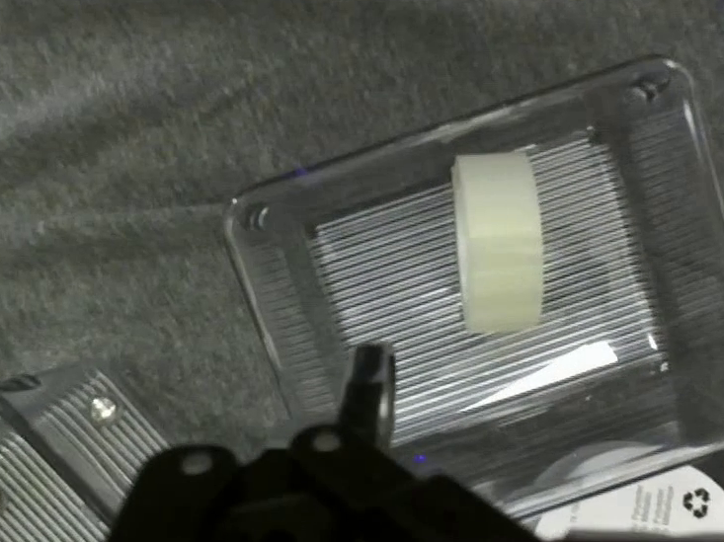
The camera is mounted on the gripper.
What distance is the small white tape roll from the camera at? 20.3 centimetres
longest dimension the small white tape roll 5.3 centimetres
